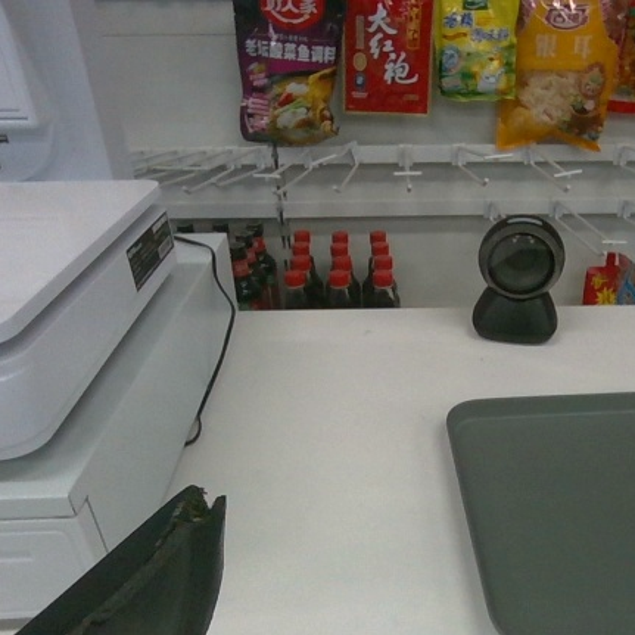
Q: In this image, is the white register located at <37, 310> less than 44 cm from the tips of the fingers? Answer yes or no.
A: Yes
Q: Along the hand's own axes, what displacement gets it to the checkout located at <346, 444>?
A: Left: 5.4 cm, down: 24.7 cm, forward: 32.9 cm
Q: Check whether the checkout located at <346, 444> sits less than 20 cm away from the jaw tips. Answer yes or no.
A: No
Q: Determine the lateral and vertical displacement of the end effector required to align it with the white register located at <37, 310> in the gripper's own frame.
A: Left: 19.2 cm, down: 5.9 cm
